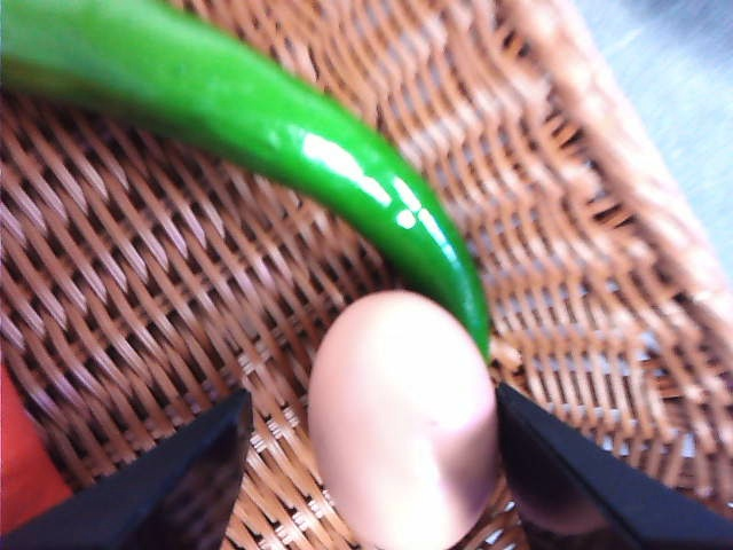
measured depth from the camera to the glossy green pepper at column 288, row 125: 0.109 m
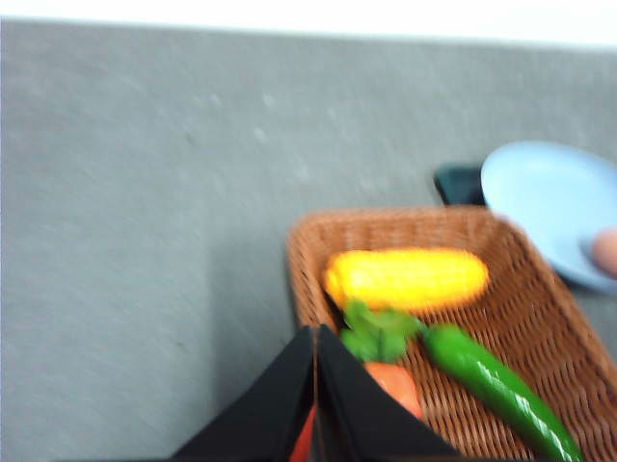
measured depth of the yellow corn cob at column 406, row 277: 0.320 m
